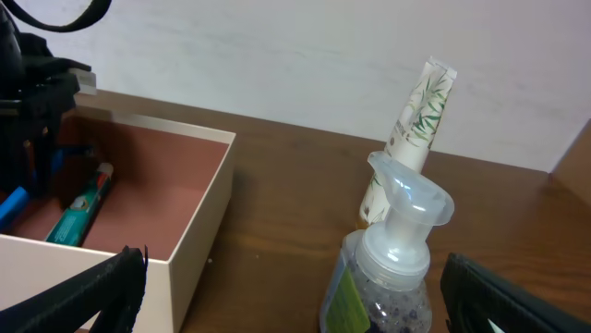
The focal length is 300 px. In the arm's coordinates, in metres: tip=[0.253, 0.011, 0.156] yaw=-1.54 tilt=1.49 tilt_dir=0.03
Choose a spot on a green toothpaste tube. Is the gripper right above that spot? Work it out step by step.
Green toothpaste tube: at (68, 231)
Spot straight below the gripper: below the image
Offset right in the image ≈ -0.196 m
Offset up in the image ≈ 0.145 m
Image right, in the arm's axes = (cos(yaw), sin(yaw)) = (cos(-1.54), sin(-1.54)) = (0.031, -1.000)
Image up, in the arm's axes = (-sin(yaw), cos(yaw)) = (1.000, 0.031)
Move = offset right * image right + offset up * image up = -0.196 * (0.031, -1.000) + 0.145 * (1.000, 0.031) = (0.139, 0.200) m
Target = tip + move = (0.253, 0.011) + (0.139, 0.200) = (0.392, 0.211) m
Length of the move = sqrt(0.139^2 + 0.200^2) = 0.244 m
Lined up (within 0.02 m)? 0.244 >= 0.02, so no
